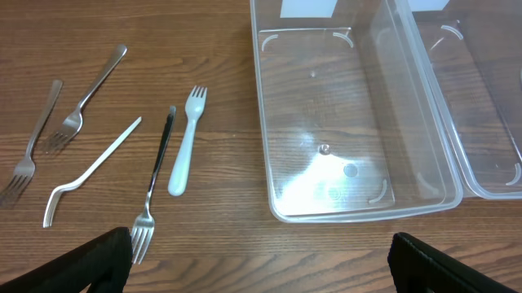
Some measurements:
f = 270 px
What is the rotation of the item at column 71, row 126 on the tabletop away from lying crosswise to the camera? 71°
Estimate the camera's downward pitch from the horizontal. 70°
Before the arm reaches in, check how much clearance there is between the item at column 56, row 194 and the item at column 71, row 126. 4.9 cm
